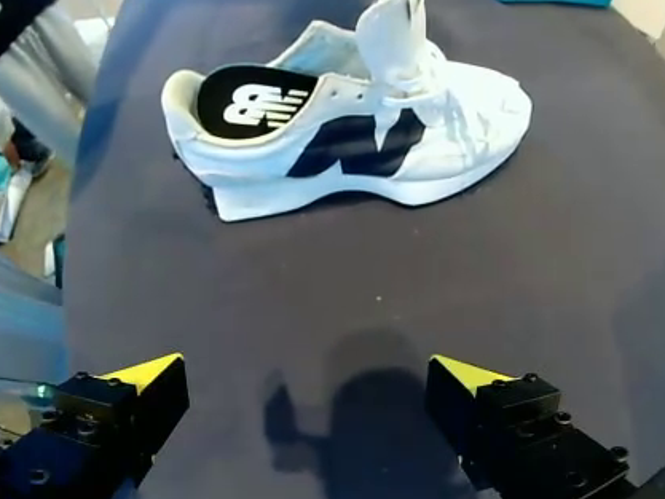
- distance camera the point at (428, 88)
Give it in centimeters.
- 19.5 centimeters
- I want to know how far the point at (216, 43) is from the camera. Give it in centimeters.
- 37.4 centimeters
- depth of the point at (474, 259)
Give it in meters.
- 0.242 meters
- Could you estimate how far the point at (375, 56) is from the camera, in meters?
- 0.159 meters
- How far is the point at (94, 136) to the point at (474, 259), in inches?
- 18.5 inches
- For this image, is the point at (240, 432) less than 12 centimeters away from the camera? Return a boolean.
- false
